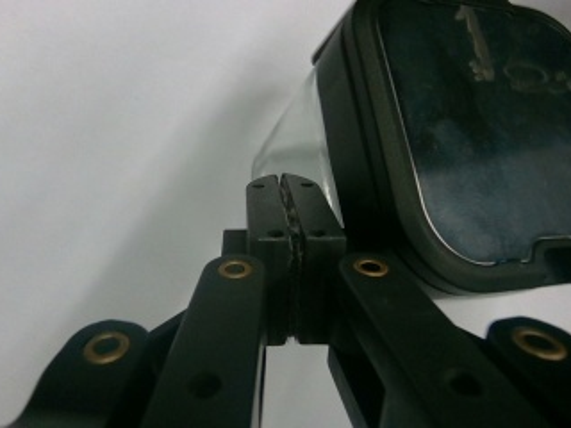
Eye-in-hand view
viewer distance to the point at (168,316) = 0.14 m.
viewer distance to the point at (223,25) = 0.19 m.
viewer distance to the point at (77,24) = 0.16 m.
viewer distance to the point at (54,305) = 0.12 m.
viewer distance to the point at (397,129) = 0.10 m.
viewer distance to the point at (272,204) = 0.10 m.
